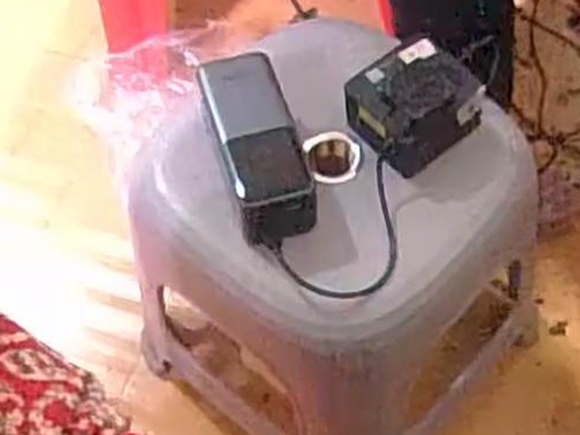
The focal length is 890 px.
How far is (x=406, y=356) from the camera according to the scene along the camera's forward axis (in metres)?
0.82

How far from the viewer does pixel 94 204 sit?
103.9 cm

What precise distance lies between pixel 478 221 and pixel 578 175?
43.9 cm

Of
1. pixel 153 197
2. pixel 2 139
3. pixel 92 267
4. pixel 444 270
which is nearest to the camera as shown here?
pixel 444 270

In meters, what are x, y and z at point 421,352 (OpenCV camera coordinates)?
(0.121, 0.125, 0.813)

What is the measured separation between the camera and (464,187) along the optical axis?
650mm

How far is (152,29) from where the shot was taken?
43.30 inches

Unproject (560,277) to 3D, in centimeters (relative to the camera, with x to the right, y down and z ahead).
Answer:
(29.4, 6.5, 94.9)

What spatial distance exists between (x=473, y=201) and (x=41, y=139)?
25.54 inches

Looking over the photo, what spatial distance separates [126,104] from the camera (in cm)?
108.4

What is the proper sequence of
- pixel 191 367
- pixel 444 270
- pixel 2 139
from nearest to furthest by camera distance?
pixel 444 270 → pixel 191 367 → pixel 2 139

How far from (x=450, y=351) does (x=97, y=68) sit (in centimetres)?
55.3

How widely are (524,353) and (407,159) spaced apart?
13.90 inches

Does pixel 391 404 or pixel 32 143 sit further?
pixel 32 143

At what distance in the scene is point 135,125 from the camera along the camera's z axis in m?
1.04

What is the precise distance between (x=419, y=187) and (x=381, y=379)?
258 millimetres

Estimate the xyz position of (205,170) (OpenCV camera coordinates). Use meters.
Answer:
(-0.061, -0.034, 0.664)

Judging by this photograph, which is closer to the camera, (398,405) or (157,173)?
(157,173)

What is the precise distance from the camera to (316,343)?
61.8 centimetres

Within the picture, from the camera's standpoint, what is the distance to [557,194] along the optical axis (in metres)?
0.99

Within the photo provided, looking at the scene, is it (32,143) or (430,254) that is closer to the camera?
(430,254)

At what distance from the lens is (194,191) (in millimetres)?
670

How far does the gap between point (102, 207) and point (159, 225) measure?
0.37 metres
